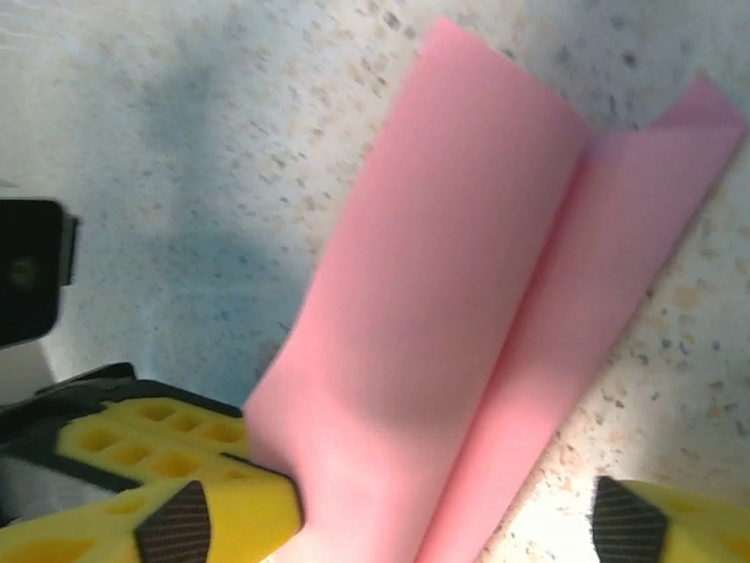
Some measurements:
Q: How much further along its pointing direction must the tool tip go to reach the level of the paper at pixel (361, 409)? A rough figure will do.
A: Roughly 1 inch.
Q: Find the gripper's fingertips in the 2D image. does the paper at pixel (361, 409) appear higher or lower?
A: The paper at pixel (361, 409) is higher in the 2D image.
